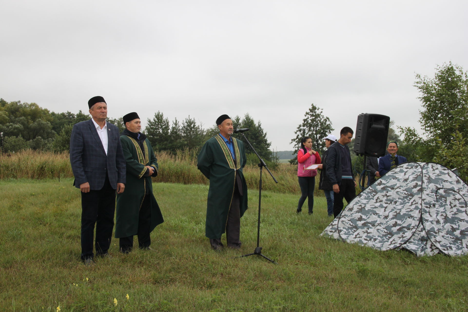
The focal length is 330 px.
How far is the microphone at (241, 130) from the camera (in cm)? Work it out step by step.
Edges: (233, 131), (249, 129)
True span across the view ≈ 20.9 cm
Apparent span = √((249 - 233)² + (131 - 129)²) = 16 px
Depth = focal length · true span / apparent span = 330 · 20.9 / 16 = 431.1 cm
